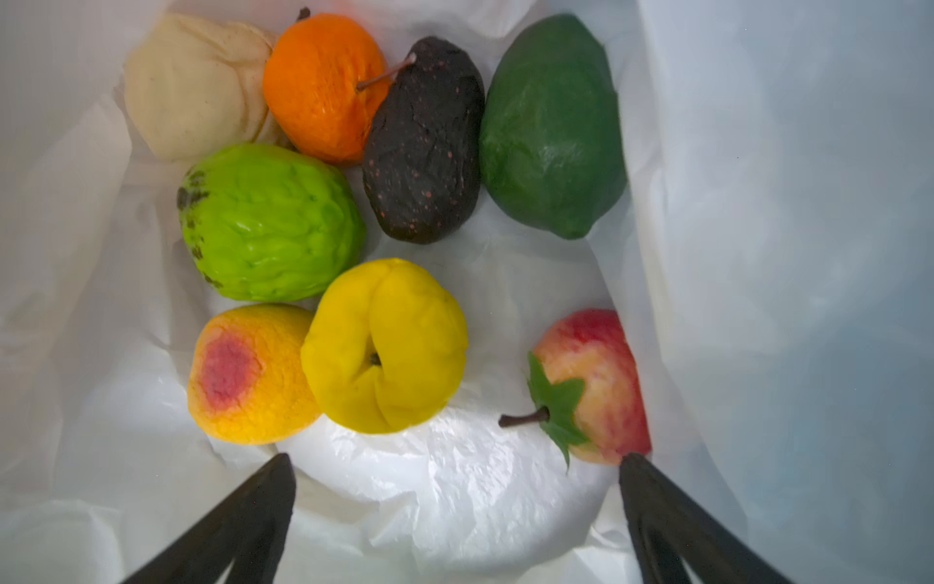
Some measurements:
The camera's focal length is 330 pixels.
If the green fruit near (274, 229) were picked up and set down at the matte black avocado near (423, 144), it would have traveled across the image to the right.
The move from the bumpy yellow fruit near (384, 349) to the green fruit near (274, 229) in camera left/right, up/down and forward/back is 0.045 m to the left, 0.043 m up and 0.008 m forward.
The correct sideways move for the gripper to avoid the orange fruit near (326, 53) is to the right.
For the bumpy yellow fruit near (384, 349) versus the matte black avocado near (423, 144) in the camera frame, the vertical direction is down.
